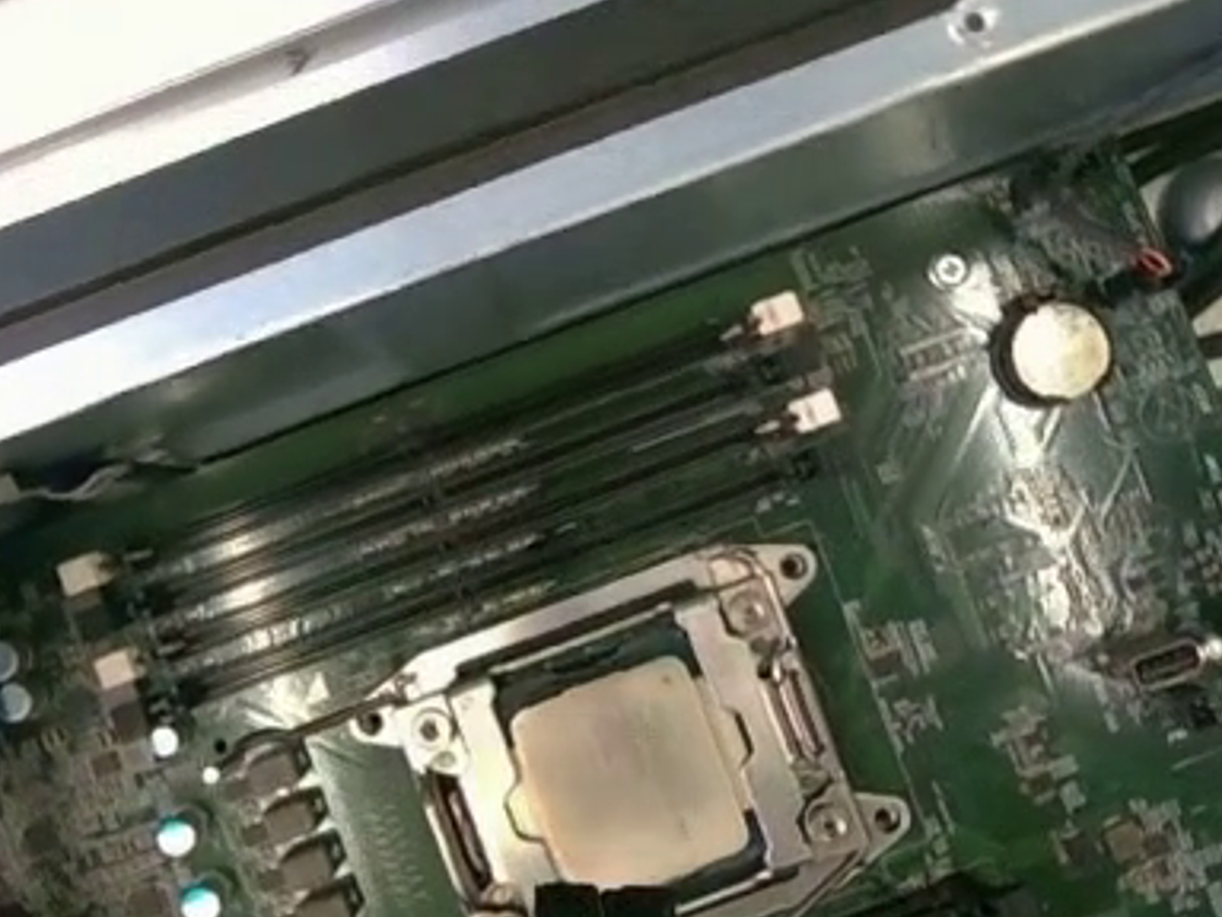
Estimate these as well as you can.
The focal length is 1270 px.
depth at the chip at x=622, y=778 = 25.5 cm.
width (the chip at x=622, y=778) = 4.5 cm.
